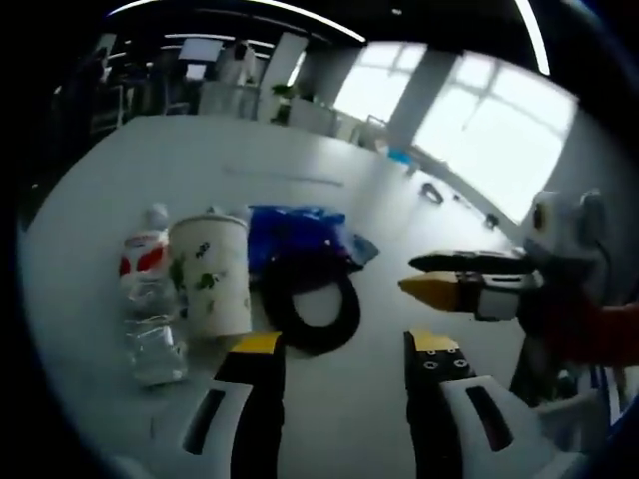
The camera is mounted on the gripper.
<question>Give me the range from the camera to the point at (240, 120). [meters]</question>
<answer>0.730 m</answer>
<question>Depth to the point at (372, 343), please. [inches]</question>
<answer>8.1 in</answer>
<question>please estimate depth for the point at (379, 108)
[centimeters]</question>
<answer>285.9 cm</answer>
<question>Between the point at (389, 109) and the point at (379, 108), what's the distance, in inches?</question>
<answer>8.8 in</answer>
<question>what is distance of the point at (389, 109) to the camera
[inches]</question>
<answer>106.8 in</answer>
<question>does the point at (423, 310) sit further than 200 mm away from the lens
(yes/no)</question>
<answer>yes</answer>
